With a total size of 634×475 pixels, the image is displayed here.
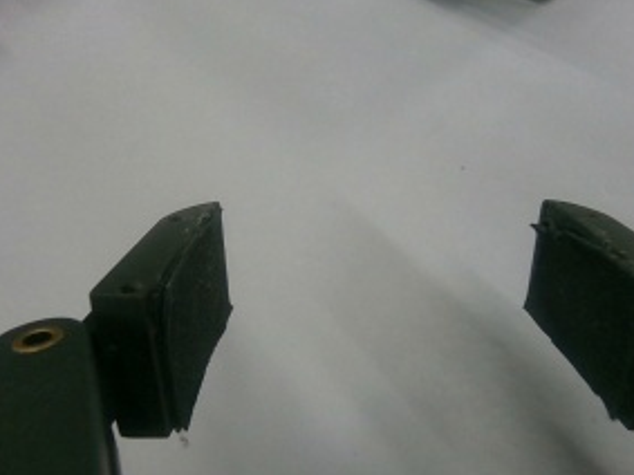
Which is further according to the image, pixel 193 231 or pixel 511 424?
pixel 511 424

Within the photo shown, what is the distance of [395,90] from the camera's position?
0.557 feet

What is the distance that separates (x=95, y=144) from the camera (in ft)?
0.667

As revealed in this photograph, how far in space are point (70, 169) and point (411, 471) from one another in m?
0.171

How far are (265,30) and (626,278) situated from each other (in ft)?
0.593

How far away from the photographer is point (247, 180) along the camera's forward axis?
16.9 cm

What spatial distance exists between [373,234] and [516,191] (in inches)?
1.68

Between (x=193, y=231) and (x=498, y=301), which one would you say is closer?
(x=193, y=231)

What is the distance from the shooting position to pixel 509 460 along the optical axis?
0.341ft

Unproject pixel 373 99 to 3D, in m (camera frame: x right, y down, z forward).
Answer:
(0.020, -0.048, 0.171)

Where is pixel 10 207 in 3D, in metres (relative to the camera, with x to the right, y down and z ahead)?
(-0.121, -0.012, 0.199)

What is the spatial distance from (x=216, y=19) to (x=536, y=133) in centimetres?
15.2

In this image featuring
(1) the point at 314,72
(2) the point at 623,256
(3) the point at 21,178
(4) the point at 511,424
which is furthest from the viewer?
(3) the point at 21,178

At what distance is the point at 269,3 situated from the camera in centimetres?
21.8

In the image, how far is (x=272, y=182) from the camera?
166 mm

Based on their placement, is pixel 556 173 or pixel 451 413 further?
pixel 556 173

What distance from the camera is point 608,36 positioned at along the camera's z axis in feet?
0.506

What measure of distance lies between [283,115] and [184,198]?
0.046 meters

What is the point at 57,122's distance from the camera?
0.219 meters

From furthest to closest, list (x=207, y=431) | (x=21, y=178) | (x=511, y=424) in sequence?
(x=21, y=178)
(x=207, y=431)
(x=511, y=424)

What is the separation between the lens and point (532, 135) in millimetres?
144

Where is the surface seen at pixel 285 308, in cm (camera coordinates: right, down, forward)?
(-0.9, 2.0, 14.0)

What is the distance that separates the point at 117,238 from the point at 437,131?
11.5cm
